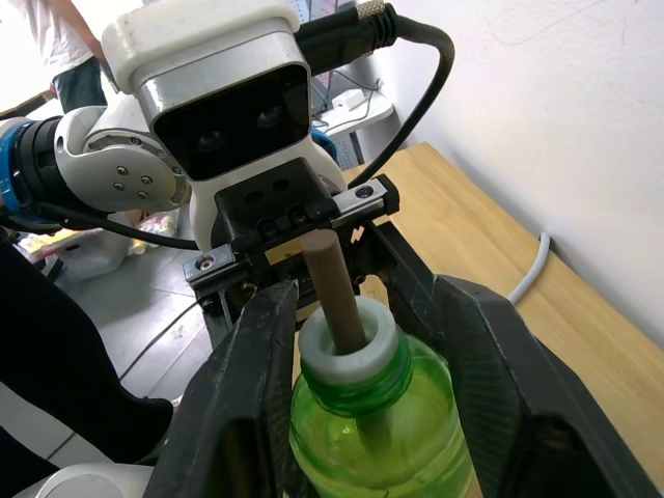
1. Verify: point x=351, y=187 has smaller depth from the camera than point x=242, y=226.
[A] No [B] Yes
A
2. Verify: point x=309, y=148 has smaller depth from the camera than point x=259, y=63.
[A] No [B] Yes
A
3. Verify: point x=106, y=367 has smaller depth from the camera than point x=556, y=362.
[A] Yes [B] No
B
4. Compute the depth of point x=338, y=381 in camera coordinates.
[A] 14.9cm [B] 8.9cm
B
